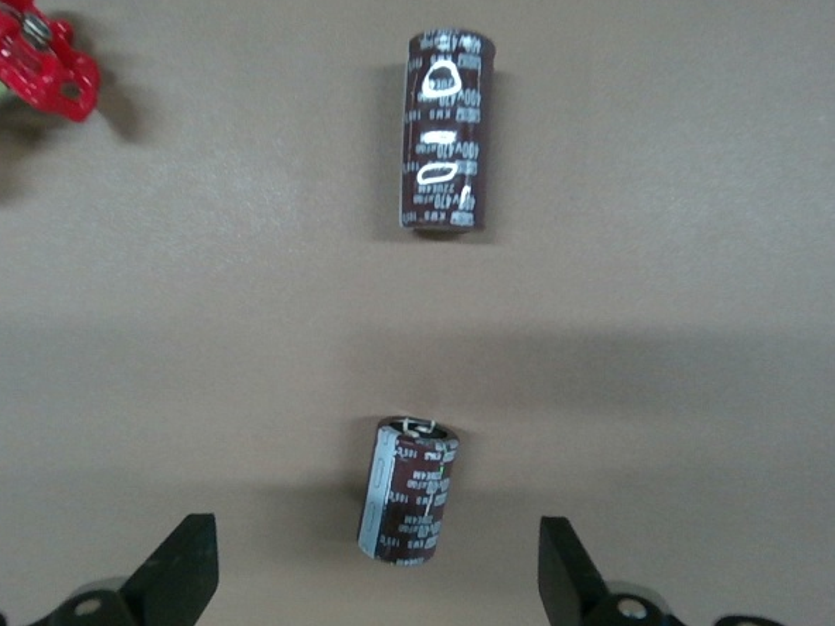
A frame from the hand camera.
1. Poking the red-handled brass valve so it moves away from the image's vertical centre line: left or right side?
Right.
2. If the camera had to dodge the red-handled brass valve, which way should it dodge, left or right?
Right.
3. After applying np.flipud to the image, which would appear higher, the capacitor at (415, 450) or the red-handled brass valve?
The capacitor.
